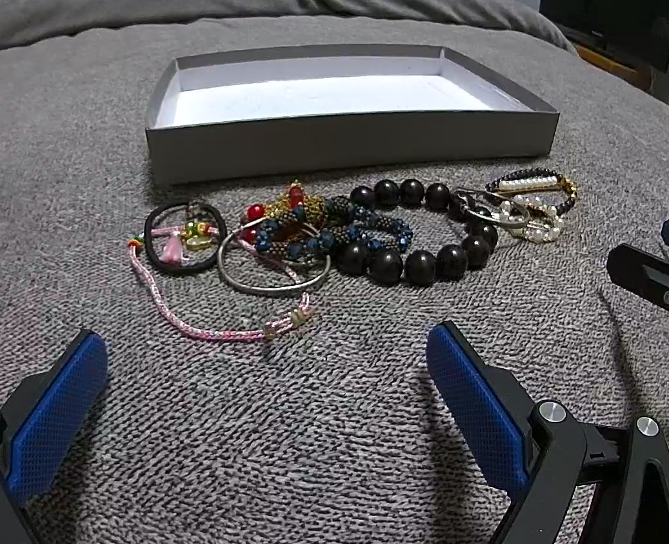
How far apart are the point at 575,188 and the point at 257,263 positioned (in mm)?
221

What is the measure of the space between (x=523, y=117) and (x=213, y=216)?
21.9 centimetres

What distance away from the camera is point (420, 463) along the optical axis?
0.107 m

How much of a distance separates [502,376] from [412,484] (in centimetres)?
4.1

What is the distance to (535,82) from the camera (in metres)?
0.447

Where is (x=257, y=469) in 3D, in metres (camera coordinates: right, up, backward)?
(-0.019, -0.056, -0.101)

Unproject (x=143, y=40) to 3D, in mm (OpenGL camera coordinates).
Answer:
(-294, 364, -498)

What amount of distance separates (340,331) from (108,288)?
0.096 metres

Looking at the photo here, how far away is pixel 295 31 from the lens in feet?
1.815

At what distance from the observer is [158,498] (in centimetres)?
9.0

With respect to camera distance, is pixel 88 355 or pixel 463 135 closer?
pixel 88 355

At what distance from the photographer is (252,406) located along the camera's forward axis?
115 millimetres

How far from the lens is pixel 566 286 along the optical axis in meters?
0.164

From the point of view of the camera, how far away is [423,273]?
163 millimetres

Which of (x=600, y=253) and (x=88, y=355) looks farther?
(x=600, y=253)

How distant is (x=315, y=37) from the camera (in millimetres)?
526

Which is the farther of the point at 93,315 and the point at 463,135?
the point at 463,135
